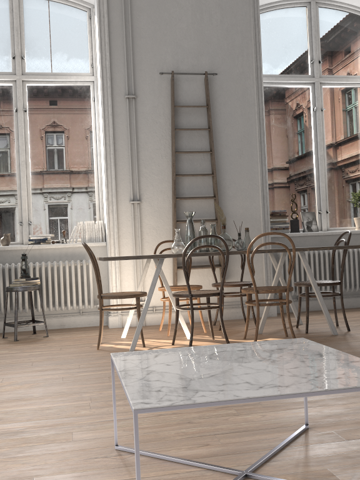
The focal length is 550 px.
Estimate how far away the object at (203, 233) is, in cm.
510.8
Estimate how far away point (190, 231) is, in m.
5.142
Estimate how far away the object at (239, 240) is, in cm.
516.1
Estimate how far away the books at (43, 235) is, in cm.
623.8
